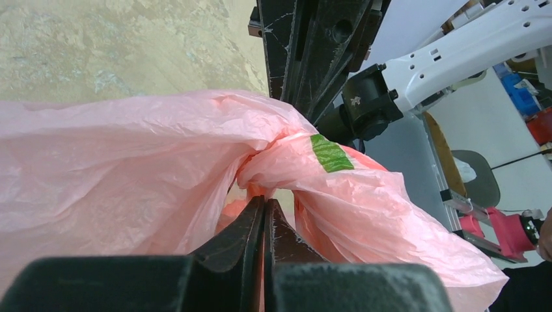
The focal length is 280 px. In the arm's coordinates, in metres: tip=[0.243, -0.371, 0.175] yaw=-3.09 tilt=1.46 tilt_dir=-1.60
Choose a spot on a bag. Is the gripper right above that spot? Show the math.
Bag: pixel (121, 168)
Where the gripper would land: (265, 204)
Error right in the image ≈ -0.069 m
Error up in the image ≈ 0.005 m
Image right, in the arm's axes = (cos(yaw), sin(yaw)) = (cos(-3.09), sin(-3.09)) = (-0.999, -0.052)
Image up, in the arm's axes = (-sin(yaw), cos(yaw)) = (0.052, -0.999)
Move = error right * image right + error up * image up = -0.069 * (-0.999, -0.052) + 0.005 * (0.052, -0.999) = (0.069, -0.001) m
Goal = tip + move = (0.243, -0.371) + (0.069, -0.001) = (0.312, -0.372) m
Length of the move = sqrt(0.069^2 + (-0.001)^2) = 0.069 m
Lined up (within 0.02 m)? 0.069 >= 0.02, so no
